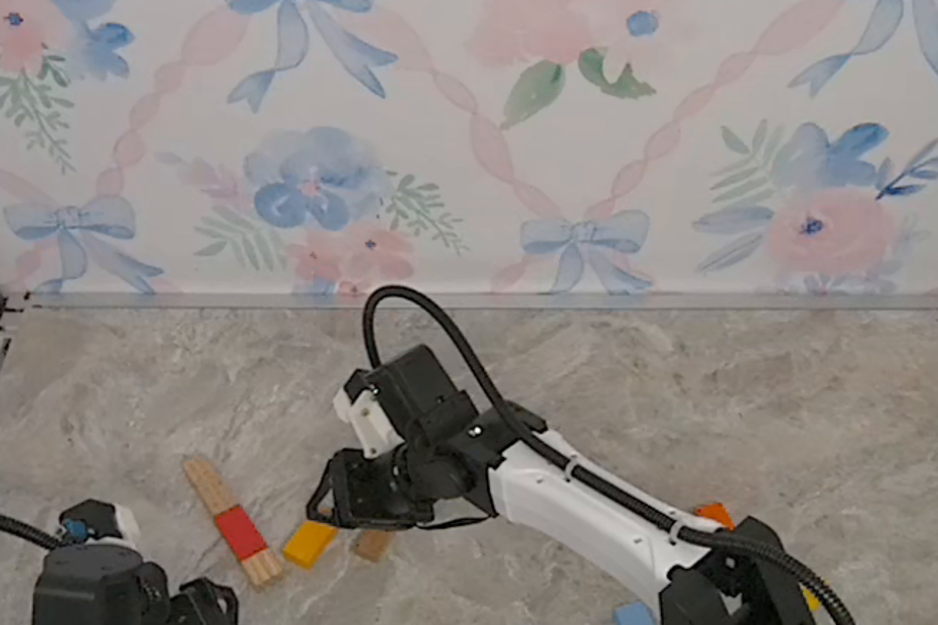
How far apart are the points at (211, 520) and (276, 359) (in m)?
0.220
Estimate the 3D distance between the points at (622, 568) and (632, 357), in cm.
50.4
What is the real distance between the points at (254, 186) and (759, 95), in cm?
52.7
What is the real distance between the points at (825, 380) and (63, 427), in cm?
81.5
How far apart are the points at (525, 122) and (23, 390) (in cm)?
60.4
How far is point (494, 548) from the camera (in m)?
1.030
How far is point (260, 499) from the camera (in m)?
1.061
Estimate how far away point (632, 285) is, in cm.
126.2
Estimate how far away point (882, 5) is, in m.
1.000
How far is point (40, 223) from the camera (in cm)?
118.4
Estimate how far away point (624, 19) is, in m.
1.006
